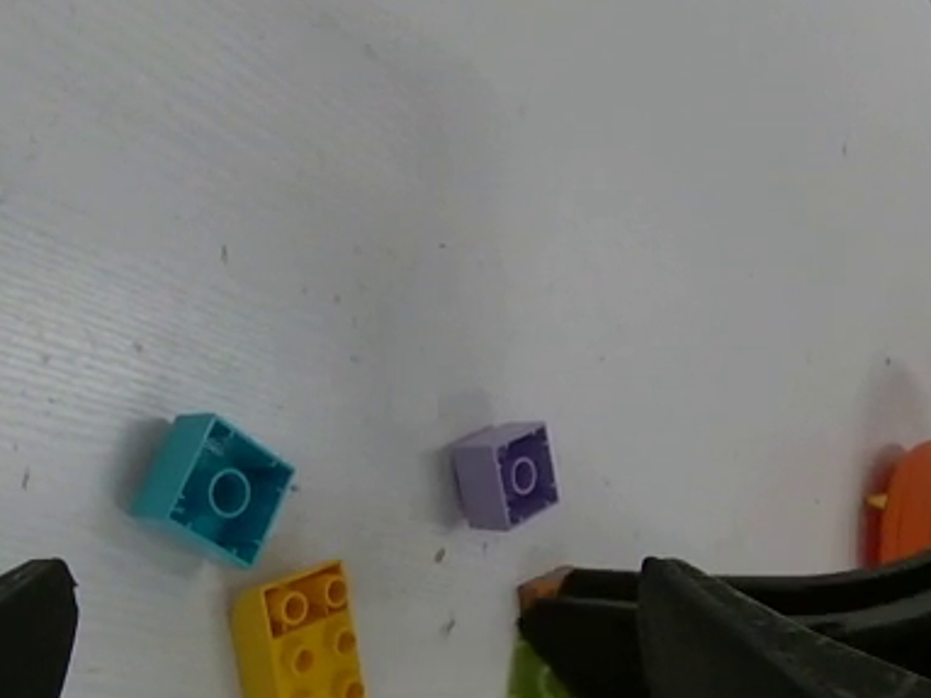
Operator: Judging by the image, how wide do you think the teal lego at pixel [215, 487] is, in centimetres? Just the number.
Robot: 3.6
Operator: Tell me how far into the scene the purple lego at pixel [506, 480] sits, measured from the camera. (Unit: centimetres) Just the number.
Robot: 33.5
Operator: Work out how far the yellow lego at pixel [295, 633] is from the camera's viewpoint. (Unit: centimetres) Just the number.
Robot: 27.4
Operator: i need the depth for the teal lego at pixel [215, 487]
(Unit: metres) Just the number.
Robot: 0.261
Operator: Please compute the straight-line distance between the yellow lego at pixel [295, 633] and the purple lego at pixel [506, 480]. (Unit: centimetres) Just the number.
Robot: 10.2
